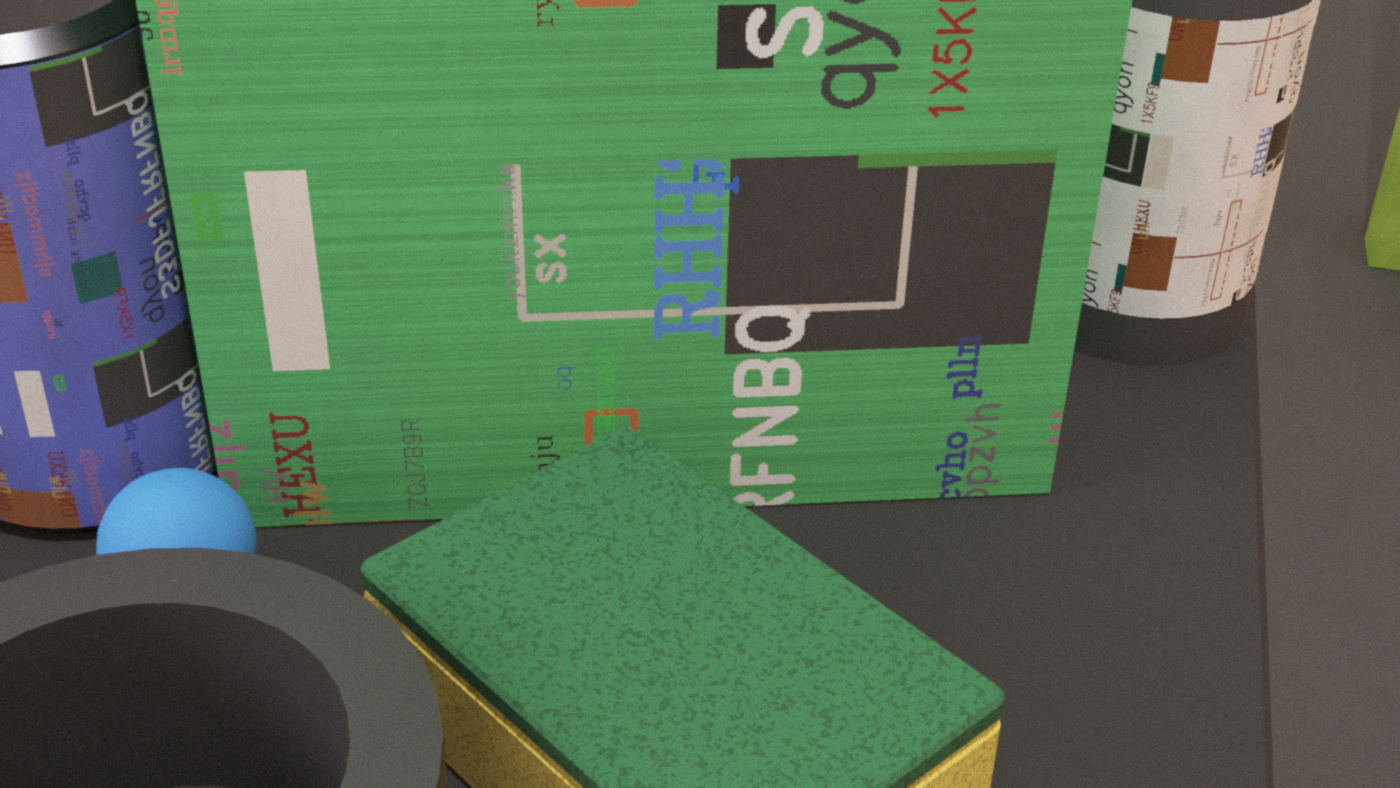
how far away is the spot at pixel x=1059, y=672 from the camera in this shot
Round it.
39 centimetres
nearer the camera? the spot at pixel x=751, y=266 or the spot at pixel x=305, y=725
the spot at pixel x=305, y=725
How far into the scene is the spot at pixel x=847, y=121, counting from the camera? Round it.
37 centimetres
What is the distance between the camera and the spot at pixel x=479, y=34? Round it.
35 centimetres
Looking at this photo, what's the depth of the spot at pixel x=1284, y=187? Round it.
234 centimetres
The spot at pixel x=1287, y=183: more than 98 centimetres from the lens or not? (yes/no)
yes
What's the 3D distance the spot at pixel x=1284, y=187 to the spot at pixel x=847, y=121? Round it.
210 centimetres
